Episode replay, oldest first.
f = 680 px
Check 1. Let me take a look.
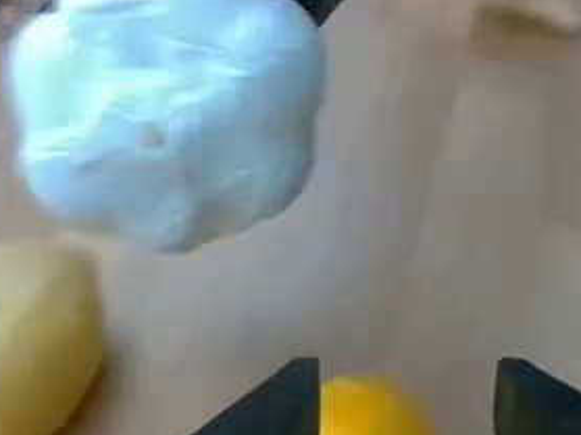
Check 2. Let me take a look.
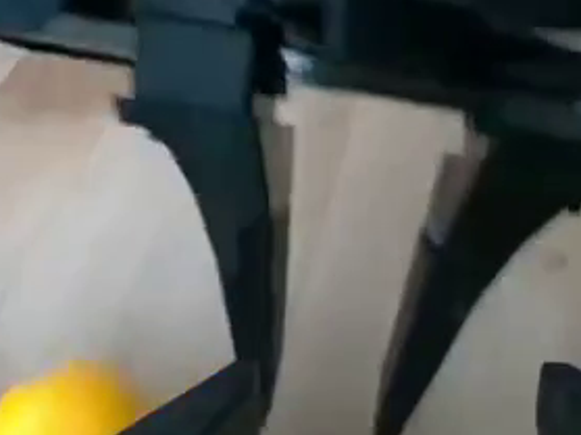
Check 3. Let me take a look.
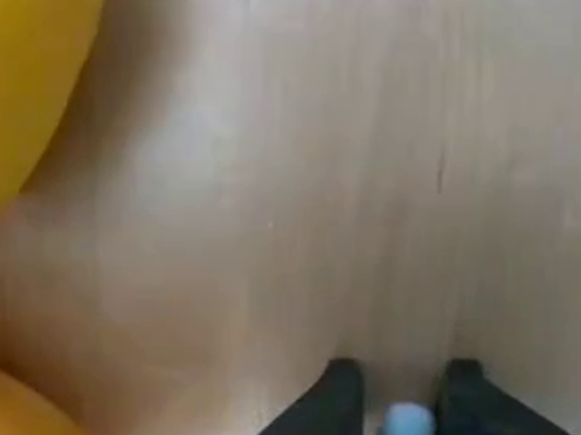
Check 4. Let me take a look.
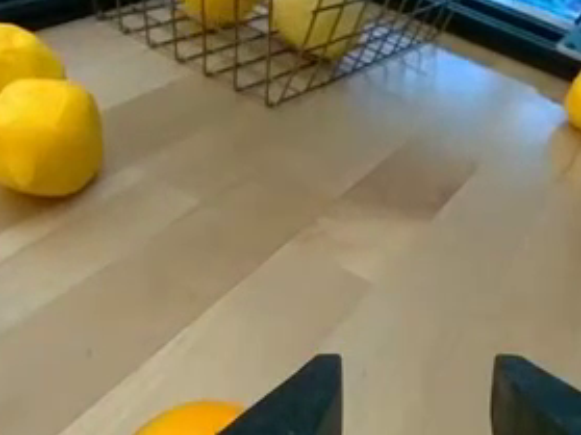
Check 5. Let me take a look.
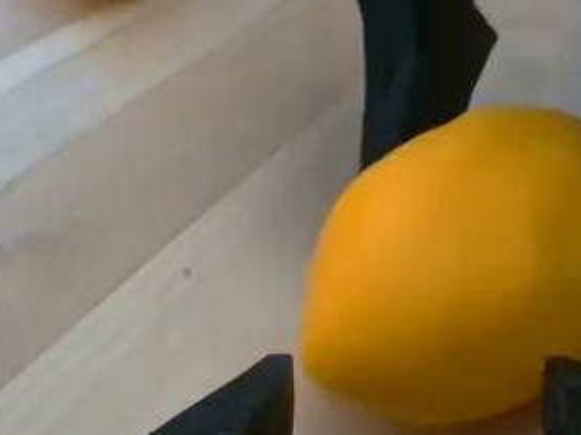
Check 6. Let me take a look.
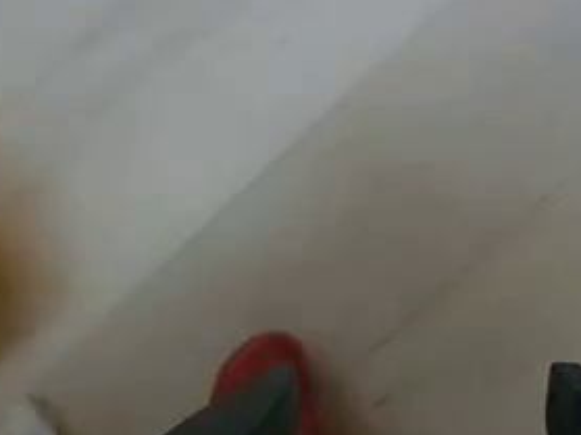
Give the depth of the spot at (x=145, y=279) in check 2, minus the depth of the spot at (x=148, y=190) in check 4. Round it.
-11 cm.

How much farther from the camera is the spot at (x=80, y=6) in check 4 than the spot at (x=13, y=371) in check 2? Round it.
29 cm.

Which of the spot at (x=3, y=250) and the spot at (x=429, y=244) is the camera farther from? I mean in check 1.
The spot at (x=429, y=244).

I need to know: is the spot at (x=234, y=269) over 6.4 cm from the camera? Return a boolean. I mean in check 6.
True

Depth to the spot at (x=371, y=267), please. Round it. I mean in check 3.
9 cm.

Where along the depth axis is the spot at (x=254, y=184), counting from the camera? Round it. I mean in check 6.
15 cm.

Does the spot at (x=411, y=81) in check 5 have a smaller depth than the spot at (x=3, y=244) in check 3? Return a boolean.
False

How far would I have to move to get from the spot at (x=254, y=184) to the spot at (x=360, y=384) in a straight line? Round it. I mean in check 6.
5 cm.

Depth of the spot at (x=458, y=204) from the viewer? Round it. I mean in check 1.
28 cm.

